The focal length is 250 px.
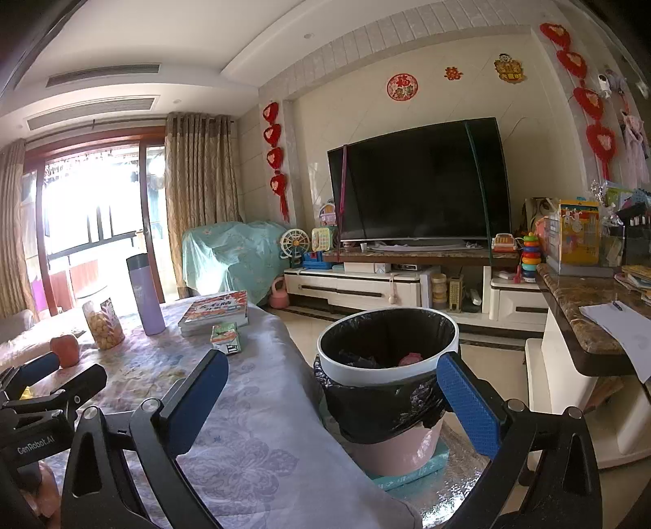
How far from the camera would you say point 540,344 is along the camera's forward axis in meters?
0.763

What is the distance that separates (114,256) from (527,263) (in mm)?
3934

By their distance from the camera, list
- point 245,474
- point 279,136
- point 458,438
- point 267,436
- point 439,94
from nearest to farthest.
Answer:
point 245,474 < point 267,436 < point 458,438 < point 439,94 < point 279,136

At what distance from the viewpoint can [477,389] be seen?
7.3cm

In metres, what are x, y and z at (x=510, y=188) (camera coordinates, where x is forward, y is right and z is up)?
(1.196, 1.120, 0.570)

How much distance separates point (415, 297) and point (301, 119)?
1.820 m

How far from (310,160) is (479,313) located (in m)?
1.780

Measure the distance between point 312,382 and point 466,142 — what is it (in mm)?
1433

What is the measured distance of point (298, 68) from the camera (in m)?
1.654

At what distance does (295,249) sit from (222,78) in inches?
73.51

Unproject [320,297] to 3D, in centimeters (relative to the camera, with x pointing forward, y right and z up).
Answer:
(179.0, -7.1, -12.4)

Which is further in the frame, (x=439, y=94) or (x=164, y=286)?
(x=164, y=286)

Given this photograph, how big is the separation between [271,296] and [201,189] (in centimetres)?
139.3

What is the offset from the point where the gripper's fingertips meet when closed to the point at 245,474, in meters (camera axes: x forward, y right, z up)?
(0.027, -0.072, -0.128)

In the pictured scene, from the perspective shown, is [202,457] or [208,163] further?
[208,163]

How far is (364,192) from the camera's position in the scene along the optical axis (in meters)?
1.610

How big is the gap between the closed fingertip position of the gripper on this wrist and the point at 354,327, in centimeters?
28.2

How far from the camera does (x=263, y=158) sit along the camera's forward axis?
2.241m

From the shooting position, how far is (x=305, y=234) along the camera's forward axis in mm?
2016

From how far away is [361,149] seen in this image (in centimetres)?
152.9

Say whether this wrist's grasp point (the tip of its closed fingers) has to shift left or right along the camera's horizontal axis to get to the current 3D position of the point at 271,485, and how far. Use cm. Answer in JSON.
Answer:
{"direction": "left", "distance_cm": 4.8}

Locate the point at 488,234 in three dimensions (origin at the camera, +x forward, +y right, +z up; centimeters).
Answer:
(114.8, 85.3, 24.5)

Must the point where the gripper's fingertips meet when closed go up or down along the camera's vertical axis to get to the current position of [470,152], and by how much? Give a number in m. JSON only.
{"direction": "up", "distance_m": 0.742}

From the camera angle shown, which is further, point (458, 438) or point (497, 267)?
point (497, 267)

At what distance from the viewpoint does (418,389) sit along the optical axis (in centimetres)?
22.8

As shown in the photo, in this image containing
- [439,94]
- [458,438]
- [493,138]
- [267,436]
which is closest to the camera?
[267,436]

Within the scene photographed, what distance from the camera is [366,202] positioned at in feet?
5.321
